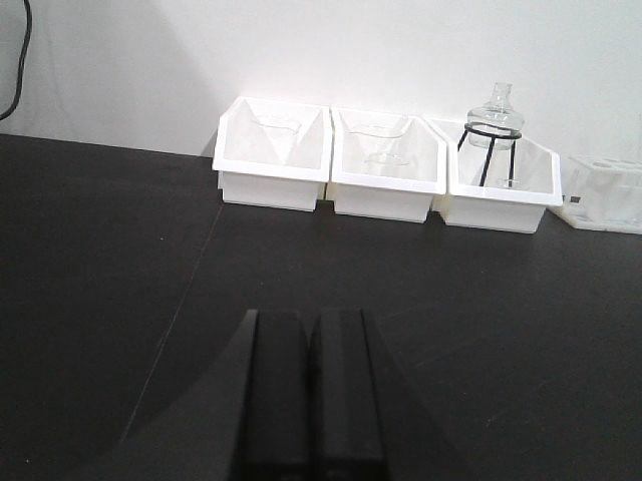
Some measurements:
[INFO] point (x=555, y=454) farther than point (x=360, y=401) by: 257 millimetres
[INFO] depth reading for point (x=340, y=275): 538 millimetres
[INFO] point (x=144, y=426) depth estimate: 320 millimetres
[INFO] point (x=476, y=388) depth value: 392 millimetres
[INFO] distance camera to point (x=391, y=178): 661 millimetres
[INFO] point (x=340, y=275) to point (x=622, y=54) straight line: 637 millimetres
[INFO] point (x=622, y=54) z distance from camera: 809 millimetres
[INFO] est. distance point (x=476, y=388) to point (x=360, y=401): 349 millimetres
